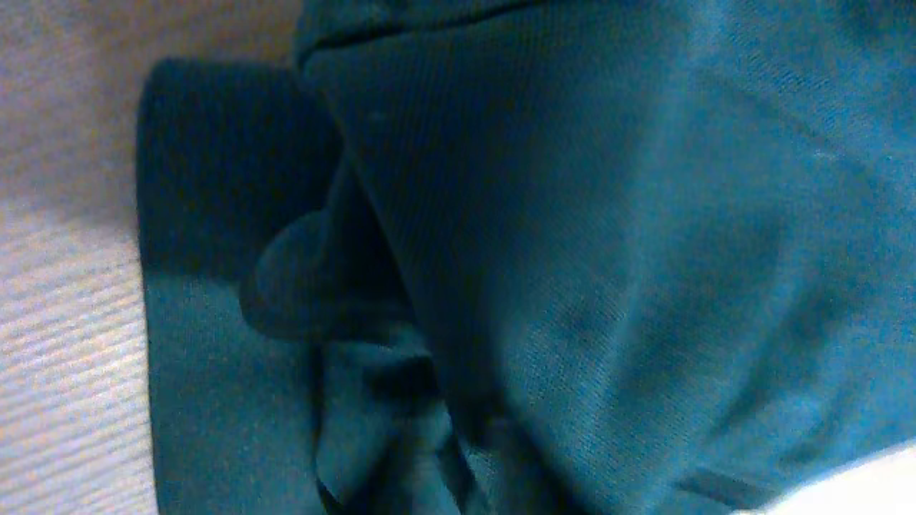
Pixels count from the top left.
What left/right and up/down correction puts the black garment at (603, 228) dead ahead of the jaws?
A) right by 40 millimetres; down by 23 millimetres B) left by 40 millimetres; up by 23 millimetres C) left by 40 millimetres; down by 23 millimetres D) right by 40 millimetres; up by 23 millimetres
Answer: D) right by 40 millimetres; up by 23 millimetres
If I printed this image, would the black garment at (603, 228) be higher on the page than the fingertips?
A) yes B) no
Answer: A) yes
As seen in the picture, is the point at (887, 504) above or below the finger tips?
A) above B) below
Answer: B) below
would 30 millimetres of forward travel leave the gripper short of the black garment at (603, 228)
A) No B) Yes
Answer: B) Yes
